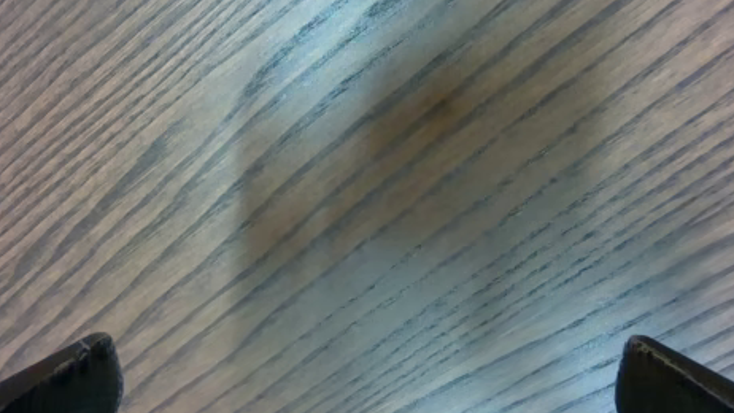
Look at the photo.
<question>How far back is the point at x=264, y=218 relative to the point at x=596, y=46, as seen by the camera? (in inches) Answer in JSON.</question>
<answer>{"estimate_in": 1}</answer>
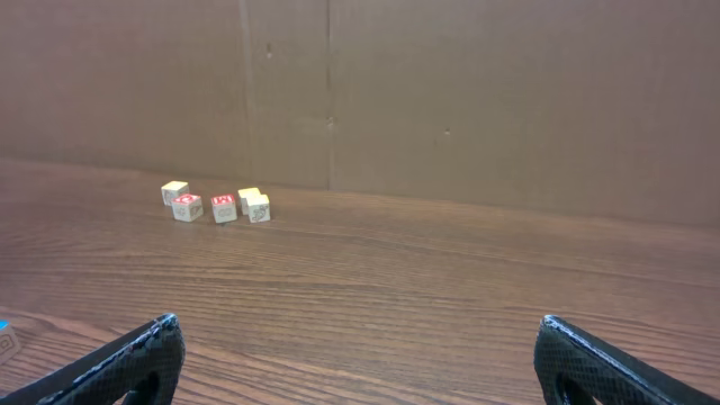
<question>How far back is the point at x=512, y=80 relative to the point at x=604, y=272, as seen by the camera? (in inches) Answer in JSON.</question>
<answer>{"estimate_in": 3}</answer>
